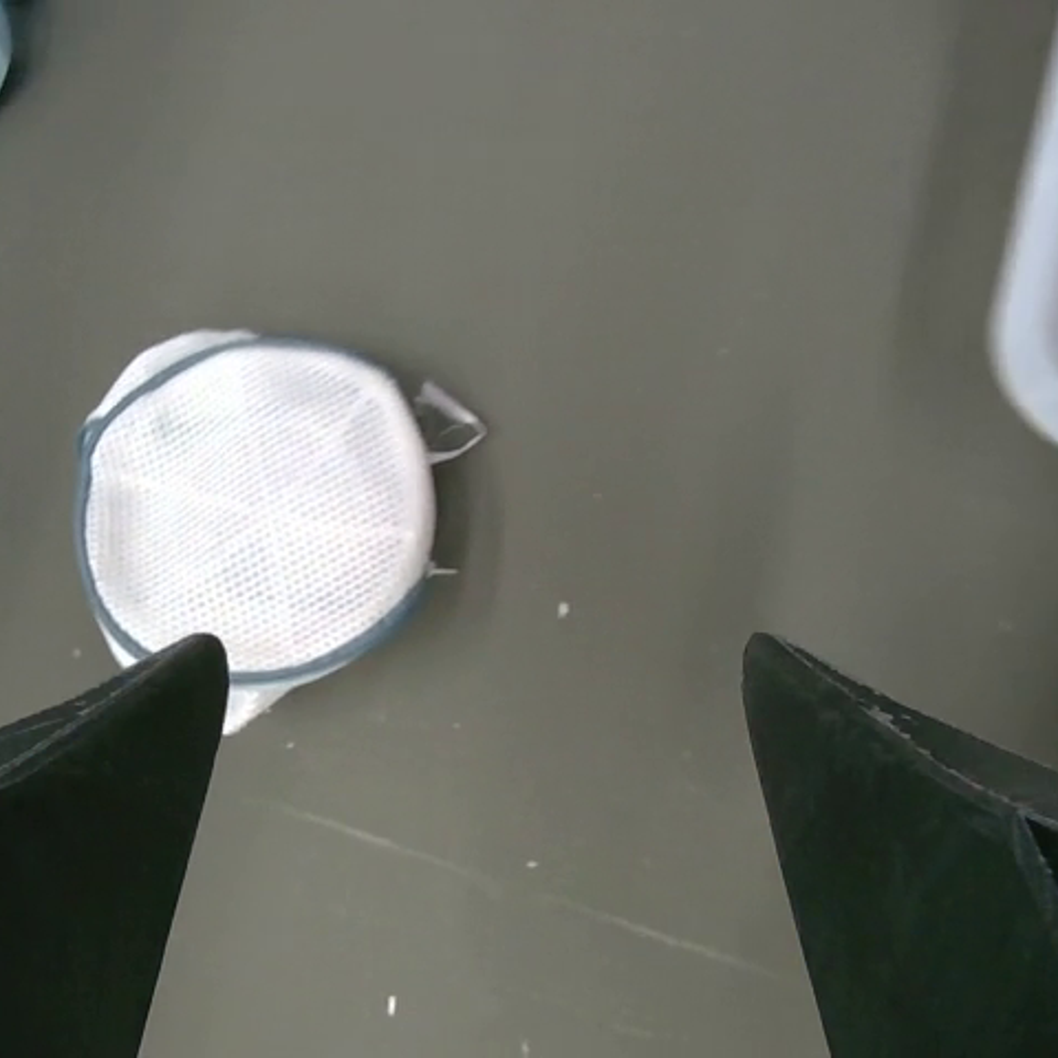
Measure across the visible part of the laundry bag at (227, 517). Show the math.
Physical span ≈ 16.7 cm
Edge pixels: (80, 457), (417, 594)
Span in the image = √((417 - 80)² + (594 - 457)²) = 364 px
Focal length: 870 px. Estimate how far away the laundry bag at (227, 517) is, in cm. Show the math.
Depth = focal length · physical span / span in the image = 870 · 16.7 / 364 = 39.9 cm
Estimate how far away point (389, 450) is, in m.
0.373
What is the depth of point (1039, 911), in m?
0.069
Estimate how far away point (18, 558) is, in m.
0.496
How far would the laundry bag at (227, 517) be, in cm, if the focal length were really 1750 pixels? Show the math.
Depth = focal length · physical span / span in the image = 1750 · 16.7 / 364 = 80.3 cm
